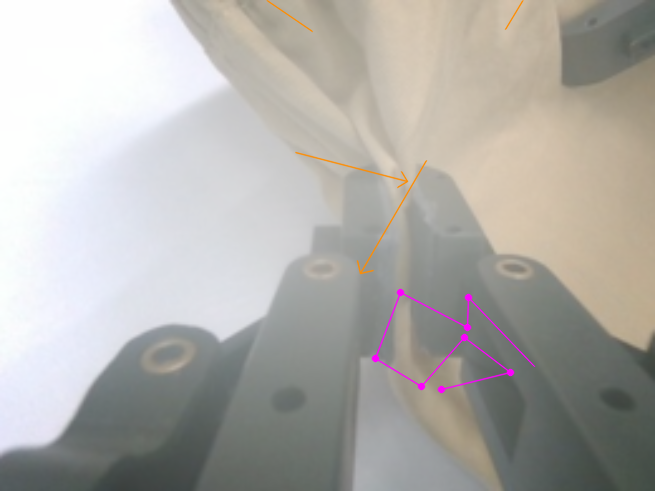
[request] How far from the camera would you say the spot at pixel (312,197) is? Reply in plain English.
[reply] The spot at pixel (312,197) sits 6.1 in from the camera.
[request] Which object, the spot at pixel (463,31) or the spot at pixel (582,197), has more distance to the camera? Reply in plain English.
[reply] As for the spot at pixel (463,31) and the spot at pixel (582,197), the farther away is the spot at pixel (582,197).
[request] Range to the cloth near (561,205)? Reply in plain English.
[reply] The z-distance from the camera to the cloth near (561,205) is 6.0 in.
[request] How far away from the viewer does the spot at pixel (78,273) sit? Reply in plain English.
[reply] The z-distance from the camera to the spot at pixel (78,273) is 5.2 in.
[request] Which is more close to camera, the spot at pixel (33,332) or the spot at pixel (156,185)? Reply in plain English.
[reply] In the depth comparison of the spot at pixel (33,332) and the spot at pixel (156,185), the closer one is the spot at pixel (33,332).
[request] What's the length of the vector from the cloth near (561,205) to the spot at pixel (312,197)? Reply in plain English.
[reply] The straight-line distance between the cloth near (561,205) and the spot at pixel (312,197) is 3.5 in.
